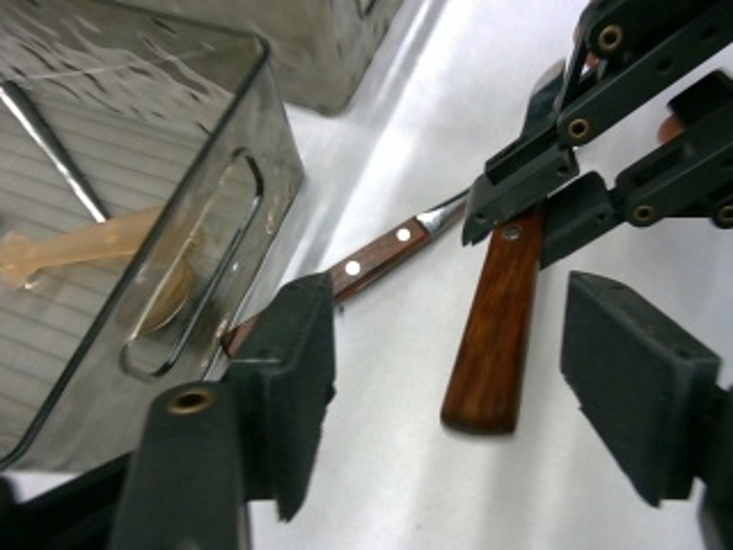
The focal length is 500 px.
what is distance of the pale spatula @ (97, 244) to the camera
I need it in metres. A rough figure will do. 0.22 m
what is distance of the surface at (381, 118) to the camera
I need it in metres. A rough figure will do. 0.26 m
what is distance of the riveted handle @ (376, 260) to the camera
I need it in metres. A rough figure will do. 0.21 m
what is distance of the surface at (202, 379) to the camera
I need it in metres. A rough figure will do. 0.21 m
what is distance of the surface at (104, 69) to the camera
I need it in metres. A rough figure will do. 0.24 m
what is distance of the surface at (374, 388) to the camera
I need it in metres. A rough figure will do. 0.20 m
